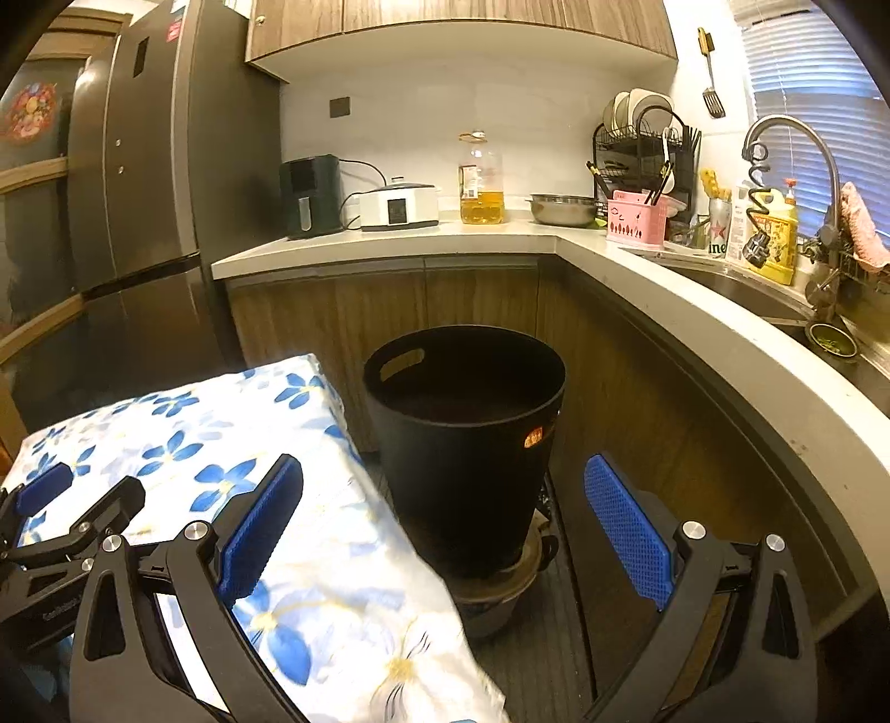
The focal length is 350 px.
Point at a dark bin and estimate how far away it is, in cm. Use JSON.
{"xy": [465, 405], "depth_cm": 51.3}
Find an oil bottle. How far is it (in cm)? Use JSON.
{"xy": [480, 172], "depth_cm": 103.0}
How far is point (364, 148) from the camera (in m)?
1.171
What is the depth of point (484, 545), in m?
0.388
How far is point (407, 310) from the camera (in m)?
0.913
